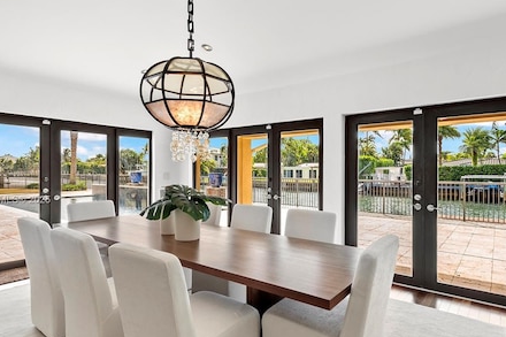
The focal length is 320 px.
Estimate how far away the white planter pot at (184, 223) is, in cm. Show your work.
Edge pixels: (181, 210), (181, 241)
Actual span ≈ 25.2 cm
Apparent span = 241 - 210 = 31 px
Depth = focal length · actual span / apparent span = 320 · 25.2 / 31 = 260.1 cm
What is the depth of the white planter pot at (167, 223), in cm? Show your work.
Edge pixels: (171, 212), (172, 235)
Actual span ≈ 20.0 cm
Apparent span = √((172 - 171)² + (235 - 212)²) = 23 px
Depth = focal length · actual span / apparent span = 320 · 20.0 / 23 = 278.3 cm
